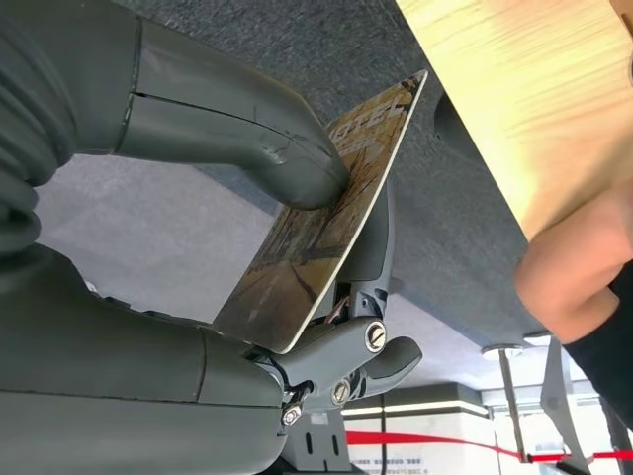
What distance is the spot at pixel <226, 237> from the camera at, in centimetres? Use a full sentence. The camera is separated from the spot at pixel <226, 237> by 228.8 centimetres.
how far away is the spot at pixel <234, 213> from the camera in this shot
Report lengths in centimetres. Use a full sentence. The spot at pixel <234, 213> is at a depth of 206.8 centimetres.
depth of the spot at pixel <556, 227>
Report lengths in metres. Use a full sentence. From the lens, the spot at pixel <556, 227> is about 0.455 metres away.
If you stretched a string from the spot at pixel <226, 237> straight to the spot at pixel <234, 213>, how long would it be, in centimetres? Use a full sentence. The actual distance between the spot at pixel <226, 237> and the spot at pixel <234, 213> is close to 26.2 centimetres.
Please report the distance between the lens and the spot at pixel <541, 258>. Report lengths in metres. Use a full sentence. Measured from the camera, the spot at pixel <541, 258> is 0.475 metres away.
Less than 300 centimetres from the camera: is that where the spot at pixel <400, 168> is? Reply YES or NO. YES
